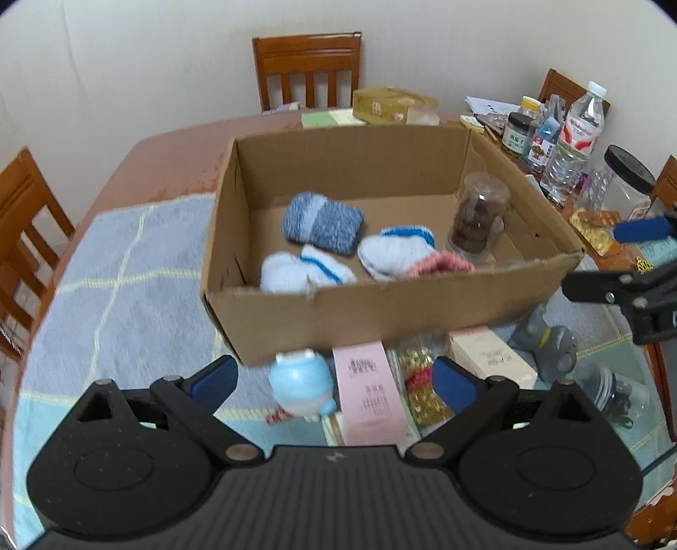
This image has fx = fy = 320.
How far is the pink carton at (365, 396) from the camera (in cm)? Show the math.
Physical size ~ 3.8 cm
Endpoints: (339, 399), (399, 393)
Size in the image = sqrt((399 - 339)**2 + (399 - 393)**2) = 60 px
Depth = focal length * physical size / size in the image = 320 * 3.8 / 60 = 20.3 cm
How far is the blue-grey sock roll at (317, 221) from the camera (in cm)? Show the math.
Physical size ~ 8.4 cm
Endpoints: (283, 212), (361, 233)
Size in the image = sqrt((361 - 283)**2 + (233 - 212)**2) = 81 px
Depth = focal length * physical size / size in the image = 320 * 8.4 / 81 = 33.2 cm
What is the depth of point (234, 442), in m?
0.06
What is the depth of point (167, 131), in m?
1.05
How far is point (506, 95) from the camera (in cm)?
108.3
